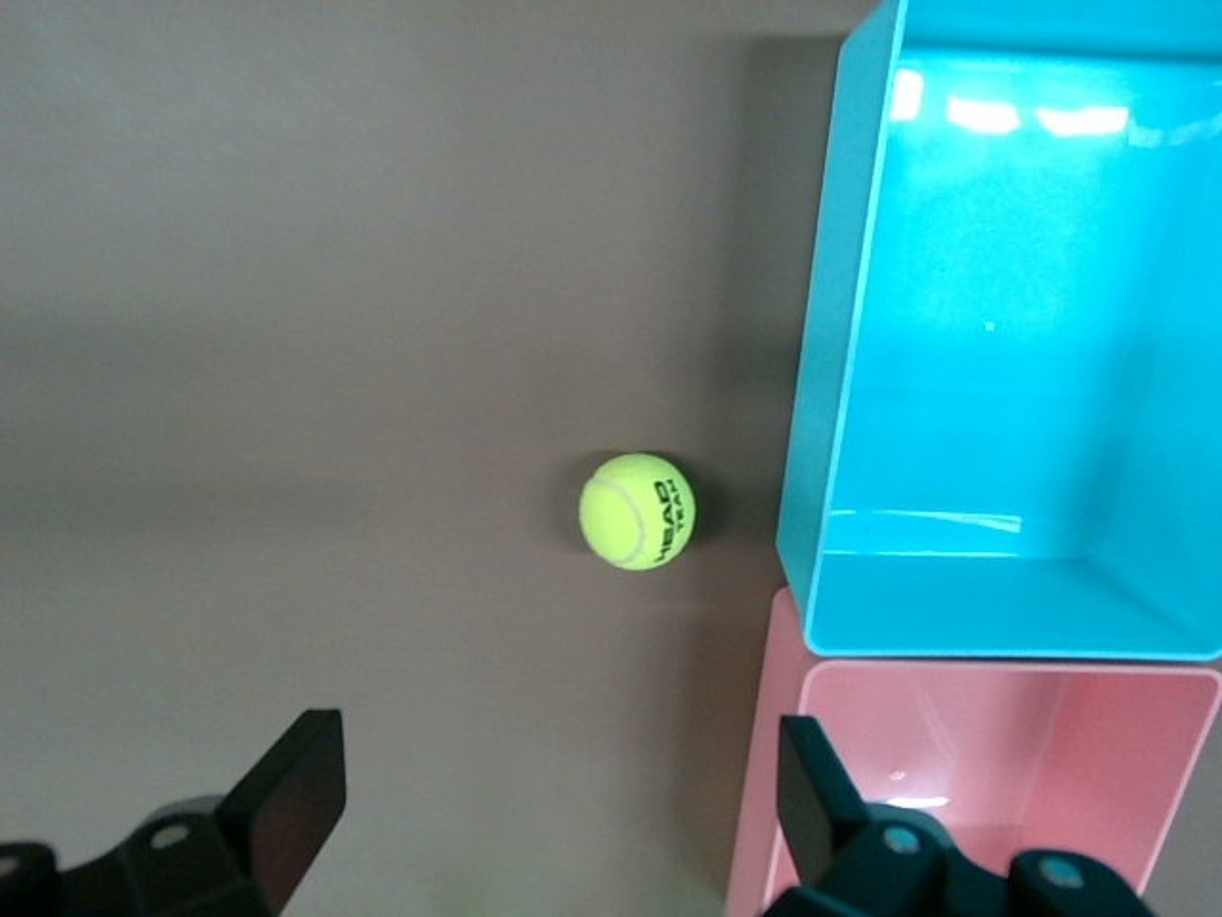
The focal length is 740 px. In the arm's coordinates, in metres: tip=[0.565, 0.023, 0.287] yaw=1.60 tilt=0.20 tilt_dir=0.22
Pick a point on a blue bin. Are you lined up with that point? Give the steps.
Blue bin: at (1003, 476)
Spot straight below the gripper: (572, 412)
Offset right in the image ≈ 0.272 m
Offset up in the image ≈ -0.048 m
Image right, in the arm's axes = (cos(yaw), sin(yaw)) = (cos(1.60), sin(1.60)) = (-0.029, 1.000)
Image up, in the arm's axes = (-sin(yaw), cos(yaw)) = (-1.000, -0.029)
Move = offset right × image right + offset up × image up = 0.272 × (-0.029, 1.000) + (-0.048) × (-1.000, -0.029) = (0.040, 0.273) m
Goal = tip + move = (0.565, 0.023) + (0.040, 0.273) = (0.605, 0.296) m
Distance to move = √(0.040² + 0.273²) = 0.276 m
Lined up (within 0.02 m)? 0.276 ≥ 0.02, so no
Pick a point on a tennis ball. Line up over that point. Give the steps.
Tennis ball: at (638, 505)
Spot straight below the gripper: (572, 412)
Offset right in the image ≈ 0.035 m
Offset up in the image ≈ -0.038 m
Image right, in the arm's axes = (cos(yaw), sin(yaw)) = (cos(1.60), sin(1.60)) = (-0.029, 1.000)
Image up, in the arm's axes = (-sin(yaw), cos(yaw)) = (-1.000, -0.029)
Move = offset right × image right + offset up × image up = 0.035 × (-0.029, 1.000) + (-0.038) × (-1.000, -0.029) = (0.037, 0.036) m
Goal = tip + move = (0.565, 0.023) + (0.037, 0.036) = (0.602, 0.059) m
Distance to move = √(0.037² + 0.036²) = 0.052 m
Already lined up (within 0.02 m)? 0.052 ≥ 0.02, so no
